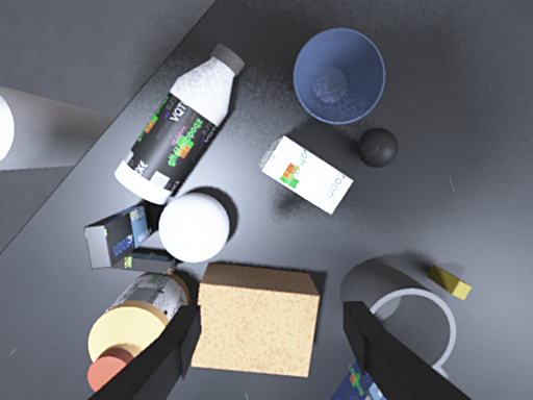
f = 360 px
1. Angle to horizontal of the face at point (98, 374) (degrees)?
0
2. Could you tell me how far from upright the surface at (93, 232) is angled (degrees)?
89
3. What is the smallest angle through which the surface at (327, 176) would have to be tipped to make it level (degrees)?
0
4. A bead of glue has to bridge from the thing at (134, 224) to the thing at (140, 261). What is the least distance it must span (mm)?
15
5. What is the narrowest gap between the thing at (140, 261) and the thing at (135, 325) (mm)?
8
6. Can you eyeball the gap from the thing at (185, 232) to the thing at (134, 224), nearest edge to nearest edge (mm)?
15
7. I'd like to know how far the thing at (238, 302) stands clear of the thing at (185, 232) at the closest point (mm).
13
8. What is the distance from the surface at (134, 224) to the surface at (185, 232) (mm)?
48
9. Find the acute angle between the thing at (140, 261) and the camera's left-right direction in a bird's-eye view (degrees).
7
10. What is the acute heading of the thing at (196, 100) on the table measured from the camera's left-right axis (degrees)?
54
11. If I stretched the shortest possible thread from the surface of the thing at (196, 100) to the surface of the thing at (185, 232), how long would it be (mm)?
4
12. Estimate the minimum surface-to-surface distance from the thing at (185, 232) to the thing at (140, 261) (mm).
8
